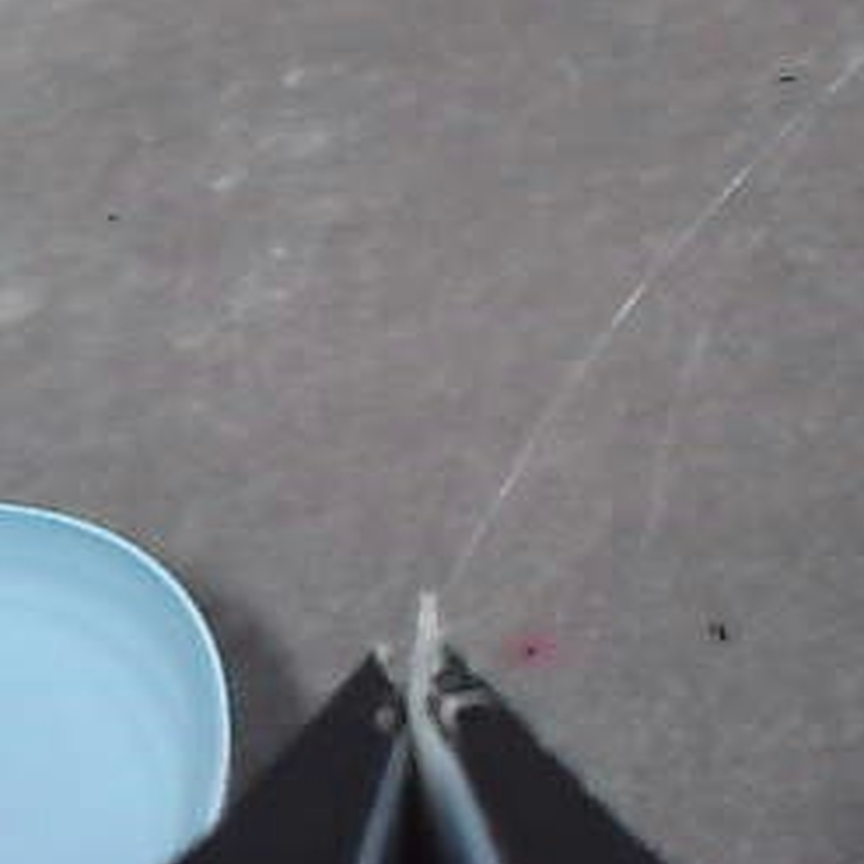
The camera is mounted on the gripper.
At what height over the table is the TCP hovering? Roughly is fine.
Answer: 122 mm.
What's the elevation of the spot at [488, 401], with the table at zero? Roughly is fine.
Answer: 0 mm.
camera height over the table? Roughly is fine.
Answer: 215 mm.
